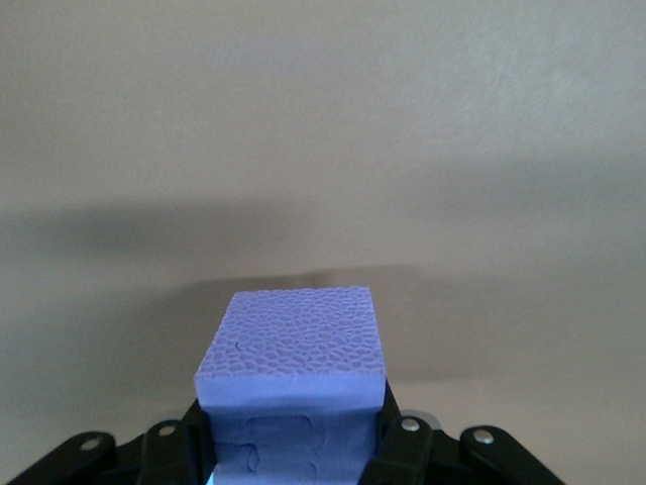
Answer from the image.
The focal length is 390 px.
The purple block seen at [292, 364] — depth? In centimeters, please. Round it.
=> 12 cm.
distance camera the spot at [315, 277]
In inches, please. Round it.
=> 9 in.
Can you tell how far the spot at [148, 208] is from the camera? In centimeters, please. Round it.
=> 22 cm.
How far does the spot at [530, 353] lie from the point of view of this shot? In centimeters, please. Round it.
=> 24 cm.
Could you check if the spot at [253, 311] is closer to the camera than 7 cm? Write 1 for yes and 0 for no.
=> 0
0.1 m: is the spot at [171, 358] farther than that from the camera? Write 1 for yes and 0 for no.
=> 1
